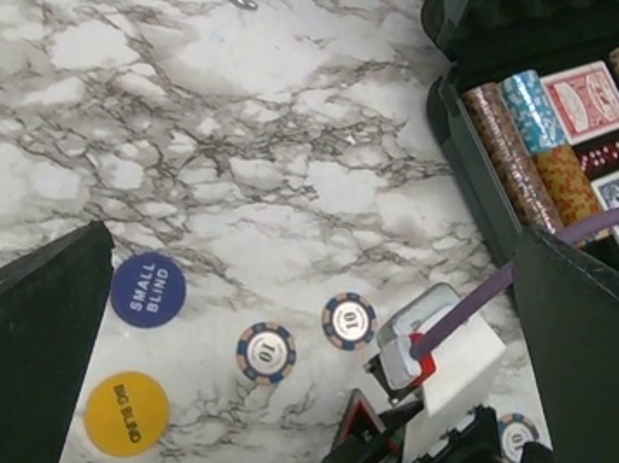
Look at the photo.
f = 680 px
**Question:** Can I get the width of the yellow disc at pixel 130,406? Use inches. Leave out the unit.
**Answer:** 1.8

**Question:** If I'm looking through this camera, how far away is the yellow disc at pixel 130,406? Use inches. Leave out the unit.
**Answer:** 15.9

